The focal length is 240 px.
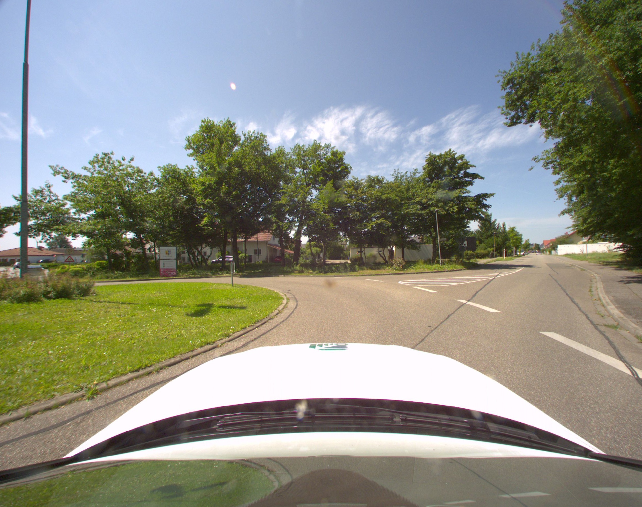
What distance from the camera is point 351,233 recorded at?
2488cm

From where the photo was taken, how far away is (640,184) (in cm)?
1273

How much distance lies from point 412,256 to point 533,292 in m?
29.0

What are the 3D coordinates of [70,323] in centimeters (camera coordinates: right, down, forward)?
(-509, 142, 479)

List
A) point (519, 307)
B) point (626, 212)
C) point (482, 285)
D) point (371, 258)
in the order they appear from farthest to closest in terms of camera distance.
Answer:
point (371, 258) → point (626, 212) → point (482, 285) → point (519, 307)

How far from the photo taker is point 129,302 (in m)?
6.63

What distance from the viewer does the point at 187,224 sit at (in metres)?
23.8

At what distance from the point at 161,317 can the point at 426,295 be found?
25.5 ft

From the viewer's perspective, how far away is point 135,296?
287 inches

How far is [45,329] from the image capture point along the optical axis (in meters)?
4.44

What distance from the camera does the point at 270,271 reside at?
21.6 m

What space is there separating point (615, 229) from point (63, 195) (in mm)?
47039

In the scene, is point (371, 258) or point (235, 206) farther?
point (371, 258)

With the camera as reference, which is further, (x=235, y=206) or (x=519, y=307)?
(x=235, y=206)

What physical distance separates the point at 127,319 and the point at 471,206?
22415 mm

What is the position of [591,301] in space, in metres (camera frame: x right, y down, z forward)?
(7.80, 1.42, 7.05)

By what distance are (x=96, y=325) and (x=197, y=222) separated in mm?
21578

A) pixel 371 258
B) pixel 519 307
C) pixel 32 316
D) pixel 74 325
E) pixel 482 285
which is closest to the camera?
pixel 74 325

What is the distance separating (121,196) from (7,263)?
90089mm

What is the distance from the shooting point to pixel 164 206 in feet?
74.4

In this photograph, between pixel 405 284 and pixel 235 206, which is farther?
pixel 235 206

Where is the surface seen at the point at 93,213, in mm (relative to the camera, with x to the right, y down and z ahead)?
(-26834, -4442, 27742)

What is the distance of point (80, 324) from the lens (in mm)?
4858
